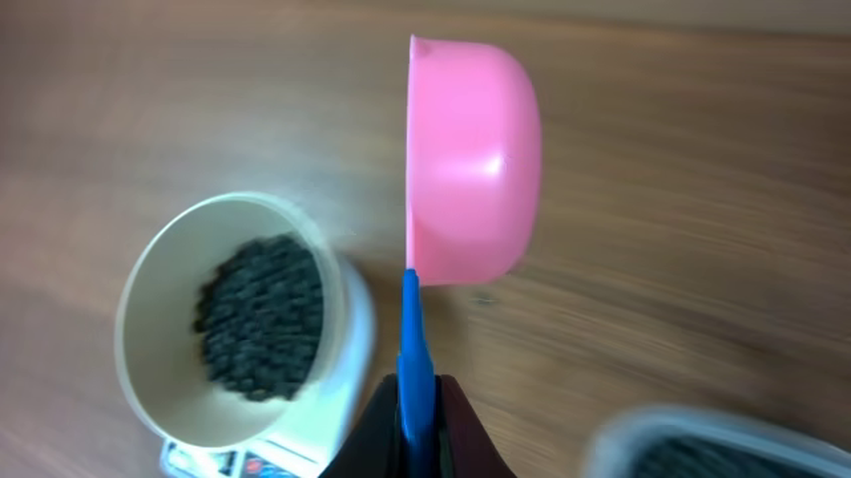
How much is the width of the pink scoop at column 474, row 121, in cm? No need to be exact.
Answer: approx. 4 centimeters
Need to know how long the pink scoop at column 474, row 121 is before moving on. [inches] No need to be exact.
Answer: approx. 3 inches
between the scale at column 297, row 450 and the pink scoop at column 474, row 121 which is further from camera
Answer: the scale
